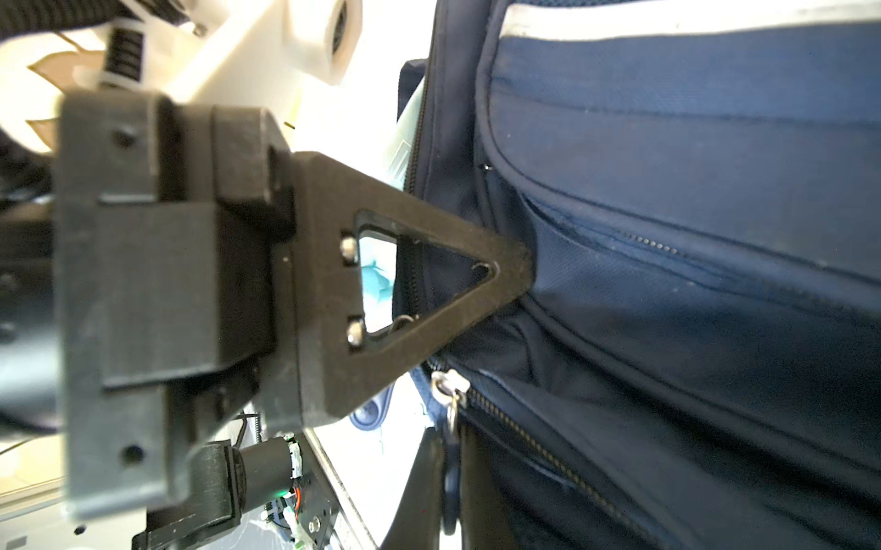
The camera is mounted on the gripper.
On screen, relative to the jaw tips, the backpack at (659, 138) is higher.
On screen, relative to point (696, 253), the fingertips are lower.
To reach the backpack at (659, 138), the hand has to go right.
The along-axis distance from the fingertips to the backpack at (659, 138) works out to 24 millimeters.
